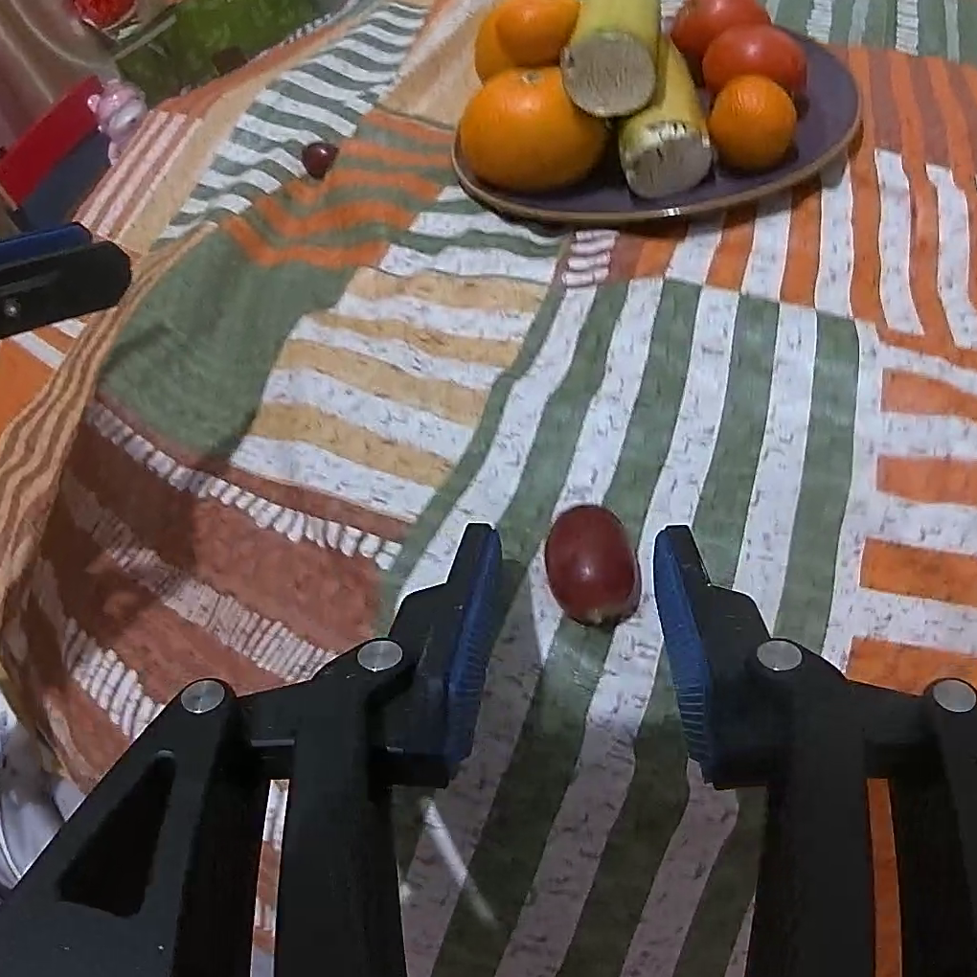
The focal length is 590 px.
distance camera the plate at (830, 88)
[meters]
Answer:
0.222 metres.
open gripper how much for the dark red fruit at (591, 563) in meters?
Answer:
0.020 metres.
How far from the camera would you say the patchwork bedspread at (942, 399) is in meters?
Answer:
0.140 metres.
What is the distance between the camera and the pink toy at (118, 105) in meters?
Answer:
0.669 metres.
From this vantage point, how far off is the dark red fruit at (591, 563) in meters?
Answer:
0.124 metres.
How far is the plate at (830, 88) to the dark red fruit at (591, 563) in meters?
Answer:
0.230 metres.
